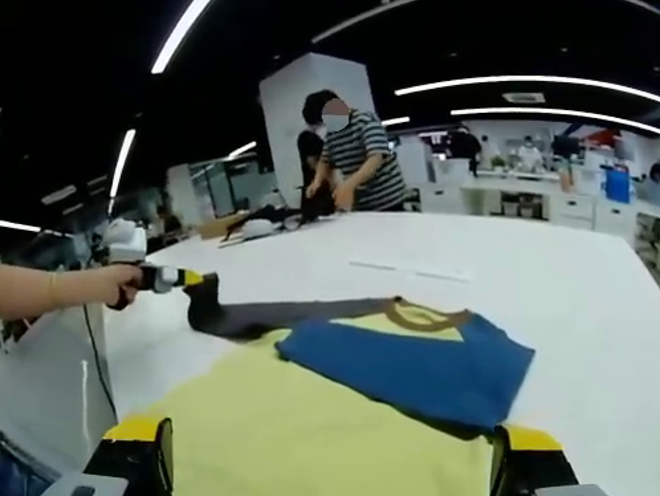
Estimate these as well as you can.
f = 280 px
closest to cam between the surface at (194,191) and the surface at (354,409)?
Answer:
the surface at (354,409)
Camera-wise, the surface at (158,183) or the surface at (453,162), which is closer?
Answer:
the surface at (453,162)
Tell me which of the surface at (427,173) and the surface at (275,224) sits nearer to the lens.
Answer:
the surface at (275,224)
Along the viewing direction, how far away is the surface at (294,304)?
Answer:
1.6 ft
